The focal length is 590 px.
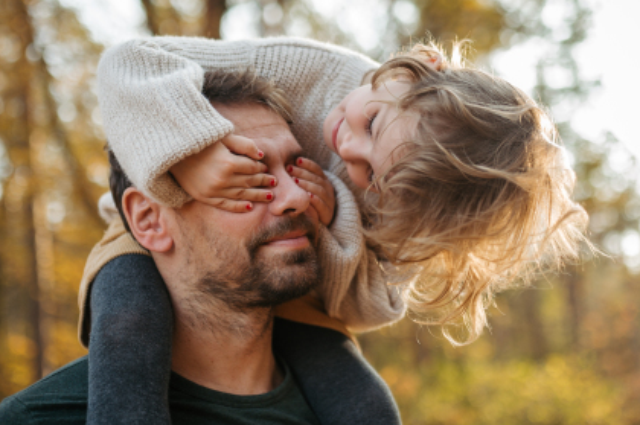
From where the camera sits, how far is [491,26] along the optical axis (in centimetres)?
729

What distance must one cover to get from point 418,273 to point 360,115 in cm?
58

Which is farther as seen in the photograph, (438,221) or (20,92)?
(20,92)

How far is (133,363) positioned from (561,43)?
21.2 feet

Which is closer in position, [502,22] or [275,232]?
[275,232]

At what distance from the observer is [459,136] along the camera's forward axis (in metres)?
1.80

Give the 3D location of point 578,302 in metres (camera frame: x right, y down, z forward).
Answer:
(6.53, 2.27, 14.67)

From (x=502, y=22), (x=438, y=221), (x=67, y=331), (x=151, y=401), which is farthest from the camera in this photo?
(x=67, y=331)

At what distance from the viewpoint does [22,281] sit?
14884 millimetres

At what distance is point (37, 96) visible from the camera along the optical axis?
834 centimetres

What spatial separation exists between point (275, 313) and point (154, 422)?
0.74 meters

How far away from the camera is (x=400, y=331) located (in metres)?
10.9

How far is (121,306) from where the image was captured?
169 centimetres

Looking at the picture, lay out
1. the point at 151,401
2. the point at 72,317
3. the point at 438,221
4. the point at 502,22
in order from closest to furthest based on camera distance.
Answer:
the point at 151,401 → the point at 438,221 → the point at 502,22 → the point at 72,317

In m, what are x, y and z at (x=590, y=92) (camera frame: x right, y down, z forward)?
(2.85, -1.27, 5.99)

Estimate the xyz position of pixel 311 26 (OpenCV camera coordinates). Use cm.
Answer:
(-11, -248, 775)

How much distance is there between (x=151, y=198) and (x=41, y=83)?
631cm

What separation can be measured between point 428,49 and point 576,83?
16.1 feet

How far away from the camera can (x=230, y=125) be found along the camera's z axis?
1666mm

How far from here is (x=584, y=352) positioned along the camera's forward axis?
1197 cm

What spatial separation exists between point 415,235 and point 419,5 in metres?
6.31

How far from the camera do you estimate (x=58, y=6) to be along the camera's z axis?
6.60m

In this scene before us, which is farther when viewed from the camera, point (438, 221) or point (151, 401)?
point (438, 221)
